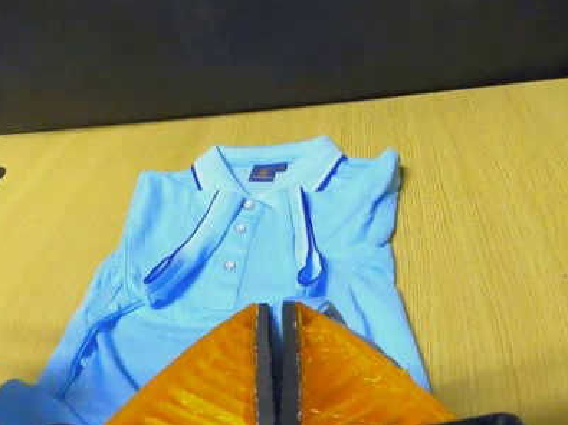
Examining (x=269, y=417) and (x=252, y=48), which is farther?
(x=252, y=48)

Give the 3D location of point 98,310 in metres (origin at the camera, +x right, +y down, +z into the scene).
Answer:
(-0.158, 0.105, 0.374)

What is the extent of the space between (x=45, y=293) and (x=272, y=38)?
0.419m

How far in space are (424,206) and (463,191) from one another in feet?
0.143

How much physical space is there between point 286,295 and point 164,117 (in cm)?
38.2

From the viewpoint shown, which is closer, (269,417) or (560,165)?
(269,417)

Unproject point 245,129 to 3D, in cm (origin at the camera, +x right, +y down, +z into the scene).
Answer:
(-5.0, -11.9, 57.8)

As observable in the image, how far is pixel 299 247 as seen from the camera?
1.296 feet

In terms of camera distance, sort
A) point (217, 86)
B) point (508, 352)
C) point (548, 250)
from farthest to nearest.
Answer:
point (217, 86) → point (548, 250) → point (508, 352)

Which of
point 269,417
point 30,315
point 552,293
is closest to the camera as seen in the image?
point 269,417

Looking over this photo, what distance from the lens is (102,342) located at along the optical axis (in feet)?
1.159

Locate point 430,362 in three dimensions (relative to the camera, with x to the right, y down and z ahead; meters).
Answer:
(0.102, 0.127, 0.303)

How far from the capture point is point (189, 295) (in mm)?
388

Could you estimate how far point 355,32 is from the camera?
1.669ft

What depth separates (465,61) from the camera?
0.531 m

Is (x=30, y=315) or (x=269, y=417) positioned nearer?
(x=269, y=417)

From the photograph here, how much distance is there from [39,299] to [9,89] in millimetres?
402

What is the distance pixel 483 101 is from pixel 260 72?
0.291 meters

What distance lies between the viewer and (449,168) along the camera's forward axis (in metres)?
0.450

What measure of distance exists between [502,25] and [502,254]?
0.342 m

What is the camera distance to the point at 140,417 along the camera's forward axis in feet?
0.301

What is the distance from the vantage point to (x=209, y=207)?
464 millimetres

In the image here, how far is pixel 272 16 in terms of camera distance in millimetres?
497
